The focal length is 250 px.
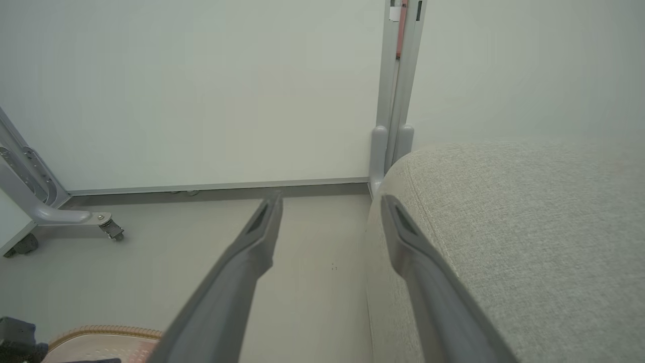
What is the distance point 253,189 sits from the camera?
823 millimetres

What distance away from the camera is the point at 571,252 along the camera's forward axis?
0.558 feet

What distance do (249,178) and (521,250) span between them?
64.8 cm

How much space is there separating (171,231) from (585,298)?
803mm

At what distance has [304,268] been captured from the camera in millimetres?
573

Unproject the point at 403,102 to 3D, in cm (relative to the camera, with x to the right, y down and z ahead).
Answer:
(19.8, -19.2, 59.5)

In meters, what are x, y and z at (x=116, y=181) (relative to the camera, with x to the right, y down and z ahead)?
(-0.607, -0.001, 0.712)

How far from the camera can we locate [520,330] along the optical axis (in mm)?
147

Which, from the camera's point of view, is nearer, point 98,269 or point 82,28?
point 82,28

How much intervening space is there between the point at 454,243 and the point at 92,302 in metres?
0.736

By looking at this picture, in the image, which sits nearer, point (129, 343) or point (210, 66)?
point (129, 343)

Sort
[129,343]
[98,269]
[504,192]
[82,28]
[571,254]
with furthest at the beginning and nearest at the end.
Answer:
[98,269], [82,28], [129,343], [504,192], [571,254]

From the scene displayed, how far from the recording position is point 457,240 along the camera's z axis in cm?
21.0

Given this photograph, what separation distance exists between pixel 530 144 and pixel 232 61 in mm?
555

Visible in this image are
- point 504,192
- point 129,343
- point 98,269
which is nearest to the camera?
point 504,192

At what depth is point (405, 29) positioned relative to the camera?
1.666ft

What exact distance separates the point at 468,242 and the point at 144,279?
2.223ft

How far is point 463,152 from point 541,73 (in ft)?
1.527

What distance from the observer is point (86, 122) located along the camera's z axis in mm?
604

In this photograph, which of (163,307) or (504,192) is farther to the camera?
(163,307)

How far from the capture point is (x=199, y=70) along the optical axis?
543 millimetres

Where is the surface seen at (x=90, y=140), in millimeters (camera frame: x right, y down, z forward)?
(-614, -109, 633)

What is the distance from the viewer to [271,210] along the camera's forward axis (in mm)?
97
